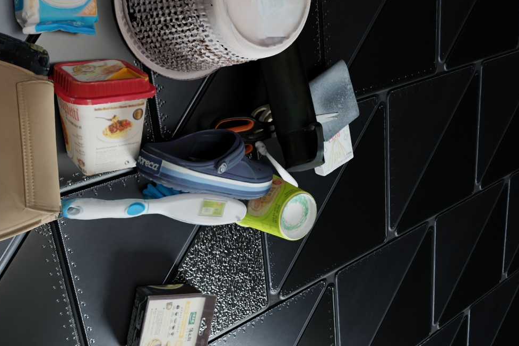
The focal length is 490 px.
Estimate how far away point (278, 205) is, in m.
0.754
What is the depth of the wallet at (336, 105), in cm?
87.3
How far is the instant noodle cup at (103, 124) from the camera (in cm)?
62.6
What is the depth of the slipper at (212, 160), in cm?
69.6
